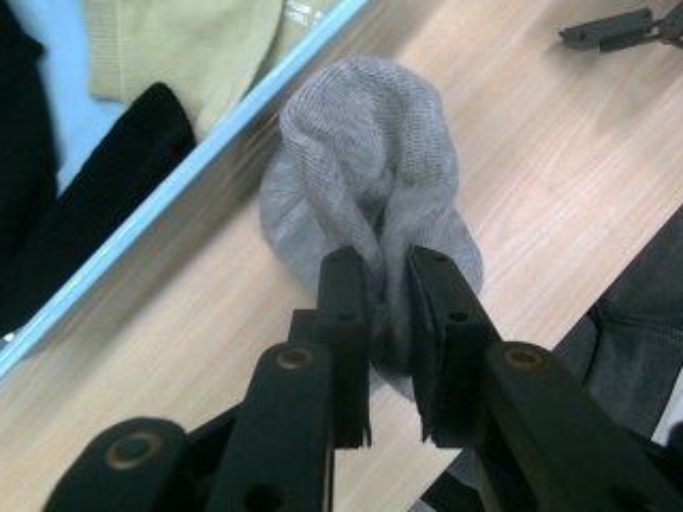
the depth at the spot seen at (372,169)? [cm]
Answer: 11.6cm
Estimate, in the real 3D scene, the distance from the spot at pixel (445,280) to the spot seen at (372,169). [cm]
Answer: 3.8cm
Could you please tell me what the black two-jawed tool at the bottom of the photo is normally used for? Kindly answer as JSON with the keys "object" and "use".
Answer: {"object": "gripper", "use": "grasping and holding objects"}
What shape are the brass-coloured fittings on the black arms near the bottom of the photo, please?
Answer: Round, like rings
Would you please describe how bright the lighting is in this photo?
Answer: Bright enough to see clearly
